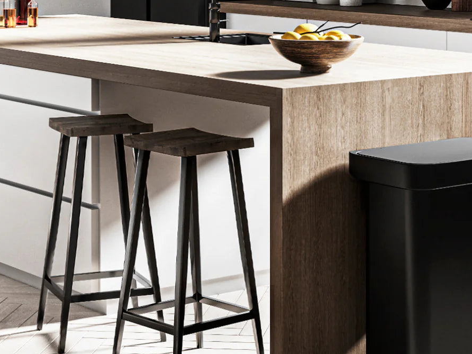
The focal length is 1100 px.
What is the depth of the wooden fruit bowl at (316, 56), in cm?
320.5
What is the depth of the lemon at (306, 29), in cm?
335.0
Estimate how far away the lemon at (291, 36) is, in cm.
327.1
